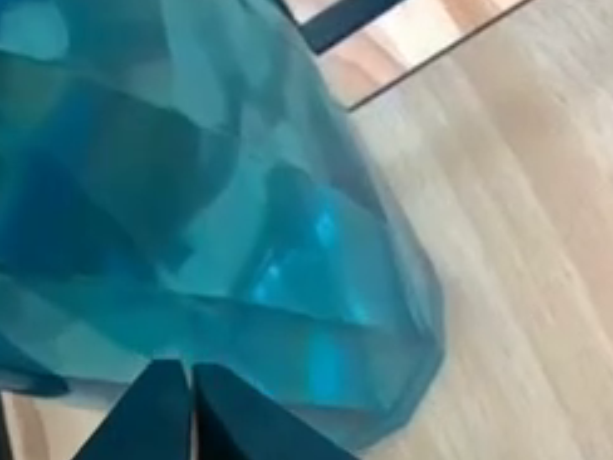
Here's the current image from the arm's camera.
Query: In this picture, how far from the camera is point (435, 1)?
Result: Approximately 16.8 inches.
Query: Can you tell how far point (28, 421) is from the camera?
Result: Maybe 16.3 inches.
Query: Tell me how far it is between point (388, 149) and point (28, 421).
Result: I get 11.3 inches.
Query: Which of the two, point (611, 398) or point (390, 174), is further from the camera?
Result: Point (390, 174) is the more distant one.
